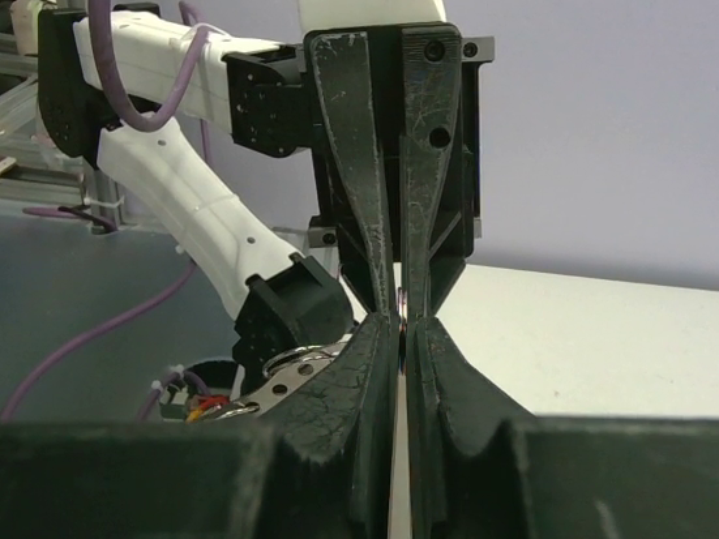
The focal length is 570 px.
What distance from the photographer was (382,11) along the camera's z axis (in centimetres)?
22.0

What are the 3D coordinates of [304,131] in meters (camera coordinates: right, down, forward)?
(-0.031, -0.080, 0.332)

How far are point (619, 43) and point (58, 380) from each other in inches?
26.44

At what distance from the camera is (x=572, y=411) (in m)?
0.58

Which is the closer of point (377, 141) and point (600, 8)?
point (377, 141)

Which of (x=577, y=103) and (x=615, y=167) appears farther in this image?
(x=615, y=167)

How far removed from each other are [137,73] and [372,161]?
0.31m

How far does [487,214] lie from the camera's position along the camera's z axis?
0.75 m

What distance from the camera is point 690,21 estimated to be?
0.59m

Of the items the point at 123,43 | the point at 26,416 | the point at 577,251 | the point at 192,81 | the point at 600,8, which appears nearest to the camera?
the point at 192,81

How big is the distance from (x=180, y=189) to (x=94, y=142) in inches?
3.34

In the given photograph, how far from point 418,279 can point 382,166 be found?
0.158ft

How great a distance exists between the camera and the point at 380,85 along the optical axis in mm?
210

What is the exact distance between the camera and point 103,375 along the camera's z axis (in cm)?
55.5

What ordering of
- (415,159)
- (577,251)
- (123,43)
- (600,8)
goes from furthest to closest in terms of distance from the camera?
(577,251)
(600,8)
(123,43)
(415,159)

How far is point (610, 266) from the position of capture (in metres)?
0.79

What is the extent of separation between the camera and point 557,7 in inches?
23.13

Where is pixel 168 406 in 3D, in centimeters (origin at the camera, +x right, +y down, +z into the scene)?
(-16.7, 12.2, 52.4)

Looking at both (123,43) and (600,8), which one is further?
(600,8)

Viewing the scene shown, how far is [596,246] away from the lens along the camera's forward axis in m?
0.77

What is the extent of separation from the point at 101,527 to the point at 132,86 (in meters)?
0.47

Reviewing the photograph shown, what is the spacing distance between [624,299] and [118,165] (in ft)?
2.09

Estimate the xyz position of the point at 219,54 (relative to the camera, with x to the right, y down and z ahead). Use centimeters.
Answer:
(-9.0, -14.1, 37.6)
